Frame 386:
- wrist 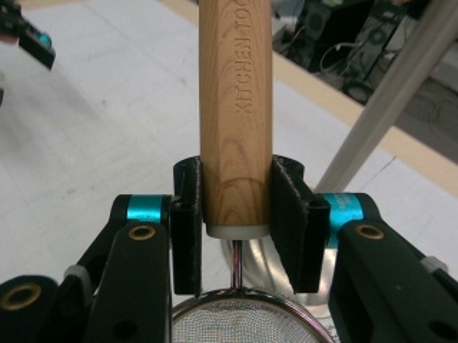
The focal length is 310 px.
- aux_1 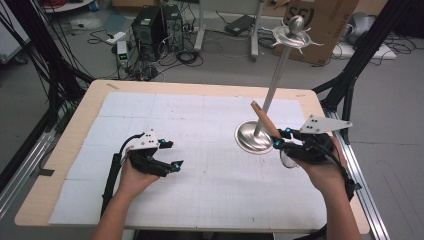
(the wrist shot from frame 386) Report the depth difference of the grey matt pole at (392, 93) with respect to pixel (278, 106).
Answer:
roughly -26.7 centimetres
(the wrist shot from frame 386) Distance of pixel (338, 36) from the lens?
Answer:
roughly 159.5 centimetres
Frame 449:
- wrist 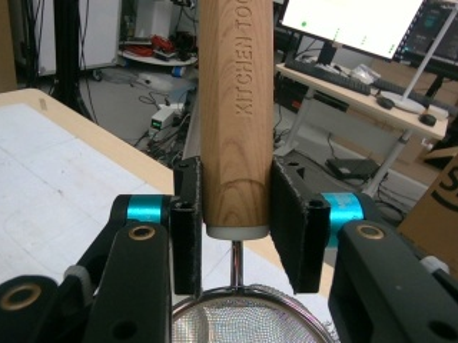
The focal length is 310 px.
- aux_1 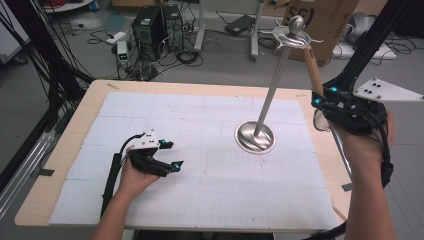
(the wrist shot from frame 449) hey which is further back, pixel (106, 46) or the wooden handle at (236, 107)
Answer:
pixel (106, 46)
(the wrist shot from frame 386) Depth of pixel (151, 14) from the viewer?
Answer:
roughly 57.3 centimetres
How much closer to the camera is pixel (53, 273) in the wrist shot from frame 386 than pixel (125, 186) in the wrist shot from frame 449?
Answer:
29.5 centimetres
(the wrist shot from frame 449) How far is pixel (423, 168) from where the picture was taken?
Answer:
roughly 225.5 centimetres
